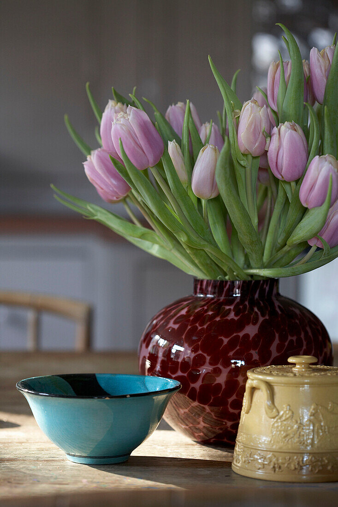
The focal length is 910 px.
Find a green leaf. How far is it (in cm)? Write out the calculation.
Position in the image: (131, 232)
Edge pixels: (51, 185), (204, 274)
Size in pixels = sqrt((204 - 51)**2 + (274 - 185)**2) = 177 px
Physical size ~ 19.0 cm
Depth = focal length * physical size / size in pixels = 910 * 19.0 / 177 = 97.7 cm
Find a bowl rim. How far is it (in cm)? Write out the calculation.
Position in the image: (97, 397)
Edge pixels: (15, 386), (180, 386)
Size in pixels = 180 - 15 = 165 px
Physical size ~ 15.0 cm
Depth = focal length * physical size / size in pixels = 910 * 15.0 / 165 = 82.7 cm
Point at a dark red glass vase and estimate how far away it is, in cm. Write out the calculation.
Position in the image: (224, 350)
Edge pixels: (165, 414), (294, 302)
Size in pixels = sqrt((294 - 165)**2 + (414 - 302)**2) = 171 px
Physical size ~ 17.1 cm
Depth = focal length * physical size / size in pixels = 910 * 17.1 / 171 = 91.0 cm
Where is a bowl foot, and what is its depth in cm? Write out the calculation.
Position in the image: (97, 459)
Edge pixels: (67, 459), (128, 457)
Size in pixels = sqrt((128 - 67)**2 + (459 - 457)**2) = 61 px
Physical size ~ 5.6 cm
Depth = focal length * physical size / size in pixels = 910 * 5.6 / 61 = 83.5 cm
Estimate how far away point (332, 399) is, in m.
0.795
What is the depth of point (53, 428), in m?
0.824
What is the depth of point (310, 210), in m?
0.872
